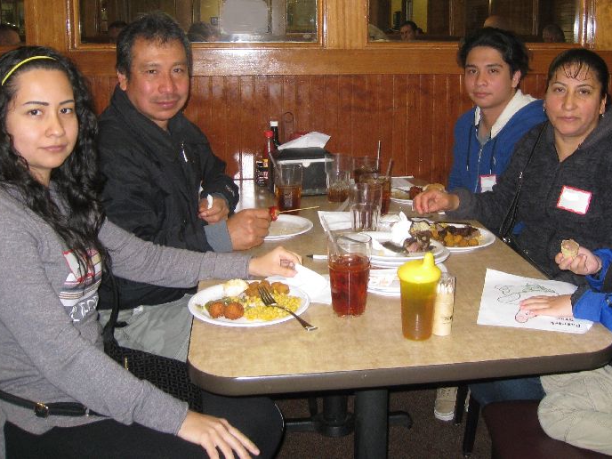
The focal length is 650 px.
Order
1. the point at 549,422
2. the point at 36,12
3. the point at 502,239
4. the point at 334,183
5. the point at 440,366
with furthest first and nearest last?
the point at 36,12 > the point at 334,183 > the point at 502,239 > the point at 549,422 > the point at 440,366

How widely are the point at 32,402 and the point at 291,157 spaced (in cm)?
181

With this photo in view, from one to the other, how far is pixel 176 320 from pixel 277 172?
81 centimetres

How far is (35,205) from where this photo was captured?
153 centimetres

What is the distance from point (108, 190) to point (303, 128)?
1.94 m

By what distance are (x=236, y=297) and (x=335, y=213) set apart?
0.92 m

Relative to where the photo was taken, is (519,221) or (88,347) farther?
(519,221)

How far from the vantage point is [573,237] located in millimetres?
2354

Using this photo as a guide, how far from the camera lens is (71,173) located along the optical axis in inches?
71.1

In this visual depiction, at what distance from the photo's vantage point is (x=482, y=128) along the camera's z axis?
128 inches

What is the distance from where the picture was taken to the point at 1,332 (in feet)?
4.87

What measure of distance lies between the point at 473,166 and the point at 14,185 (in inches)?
90.2

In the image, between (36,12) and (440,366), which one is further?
(36,12)

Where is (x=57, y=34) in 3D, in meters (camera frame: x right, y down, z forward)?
(-1.41, -1.11, 3.72)

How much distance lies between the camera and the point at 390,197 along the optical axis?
2.75 meters

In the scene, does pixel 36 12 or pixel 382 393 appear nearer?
pixel 382 393

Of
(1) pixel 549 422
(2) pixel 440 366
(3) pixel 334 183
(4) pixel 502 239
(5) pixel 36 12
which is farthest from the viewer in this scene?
(5) pixel 36 12

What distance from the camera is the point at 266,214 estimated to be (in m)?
2.23

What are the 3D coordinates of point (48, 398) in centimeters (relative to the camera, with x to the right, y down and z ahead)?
(-60, 40, 154)

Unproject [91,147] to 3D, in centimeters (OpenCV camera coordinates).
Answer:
(-61, -23, 186)

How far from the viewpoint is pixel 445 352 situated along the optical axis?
1.34 meters

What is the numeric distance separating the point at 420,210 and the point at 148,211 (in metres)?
1.05

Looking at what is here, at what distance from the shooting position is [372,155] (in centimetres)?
402
